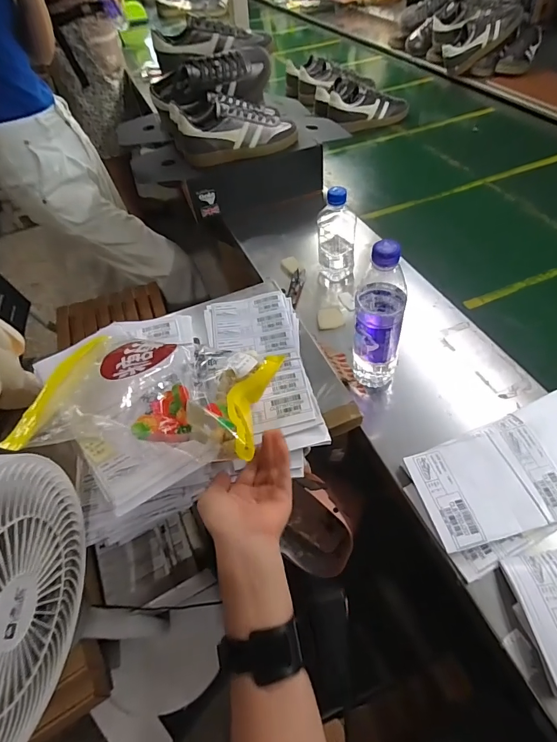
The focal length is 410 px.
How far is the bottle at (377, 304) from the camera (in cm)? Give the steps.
Edge pixels: (382, 238), (376, 389)
True size ≈ 19.6 cm
Size in the image = √((382 - 376)² + (389 - 238)²) = 151 px
Depth = focal length · true size / size in the image = 410 · 19.6 / 151 = 53.2 cm
